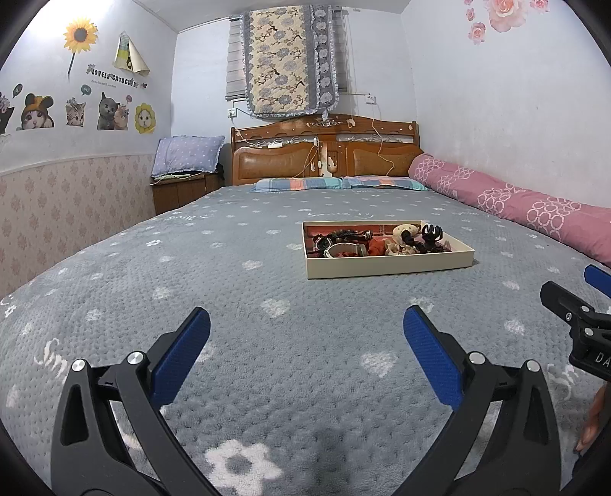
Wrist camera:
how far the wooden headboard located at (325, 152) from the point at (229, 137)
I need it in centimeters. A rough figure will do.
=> Roughly 93 cm.
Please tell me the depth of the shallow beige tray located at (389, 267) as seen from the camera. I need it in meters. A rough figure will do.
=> Depth: 0.37 m.
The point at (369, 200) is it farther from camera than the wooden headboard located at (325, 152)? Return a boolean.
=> False
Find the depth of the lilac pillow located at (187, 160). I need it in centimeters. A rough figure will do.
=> Somewhere near 177 cm.
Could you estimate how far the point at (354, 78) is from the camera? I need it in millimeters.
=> Approximately 1840 mm.
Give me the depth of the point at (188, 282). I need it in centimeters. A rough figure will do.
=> About 36 cm from the camera.
